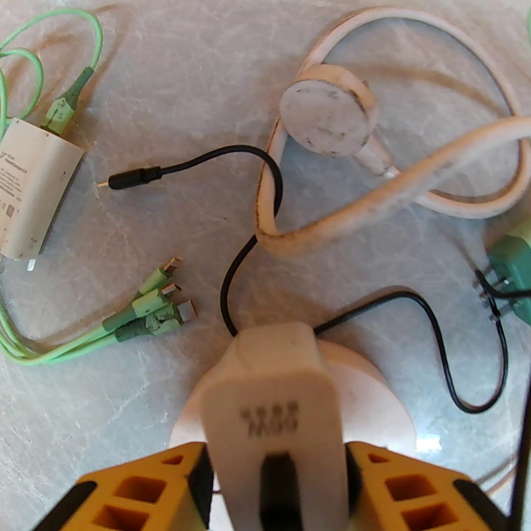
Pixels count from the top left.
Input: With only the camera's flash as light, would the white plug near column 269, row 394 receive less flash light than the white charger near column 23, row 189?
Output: no
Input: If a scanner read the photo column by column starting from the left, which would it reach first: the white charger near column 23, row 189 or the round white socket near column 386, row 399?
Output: the white charger
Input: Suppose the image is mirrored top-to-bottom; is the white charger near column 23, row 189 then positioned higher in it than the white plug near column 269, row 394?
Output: no
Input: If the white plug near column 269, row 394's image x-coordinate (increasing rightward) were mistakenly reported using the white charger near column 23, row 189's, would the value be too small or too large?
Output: too small
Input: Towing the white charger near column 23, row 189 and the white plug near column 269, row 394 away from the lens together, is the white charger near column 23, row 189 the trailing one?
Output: no
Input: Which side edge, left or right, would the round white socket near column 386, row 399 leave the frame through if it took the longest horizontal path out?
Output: left
